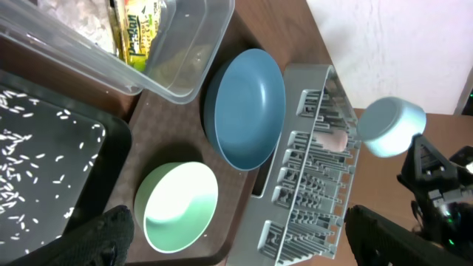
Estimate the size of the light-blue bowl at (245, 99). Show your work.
Actual size ≈ 19.6 cm
Edge pixels: (244, 52), (244, 170)
Size in the image = 170 - 52 = 118 px
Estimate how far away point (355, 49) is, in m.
0.710
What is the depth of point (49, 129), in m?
0.223
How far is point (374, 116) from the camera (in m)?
0.443
